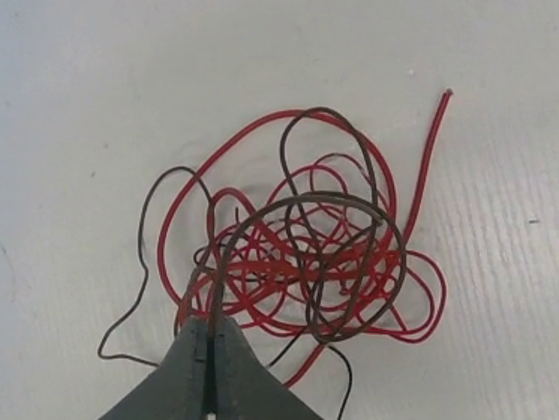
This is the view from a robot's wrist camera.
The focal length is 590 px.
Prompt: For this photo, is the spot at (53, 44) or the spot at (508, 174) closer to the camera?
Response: Pretty sure it's the spot at (508, 174).

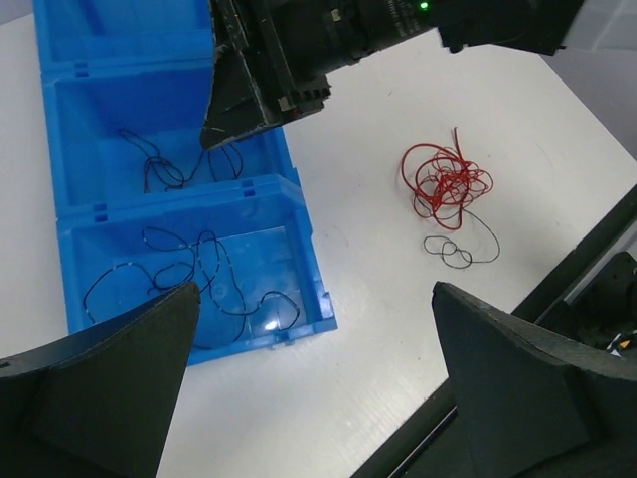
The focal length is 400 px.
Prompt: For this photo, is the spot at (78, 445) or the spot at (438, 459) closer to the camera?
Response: Pretty sure it's the spot at (78, 445).

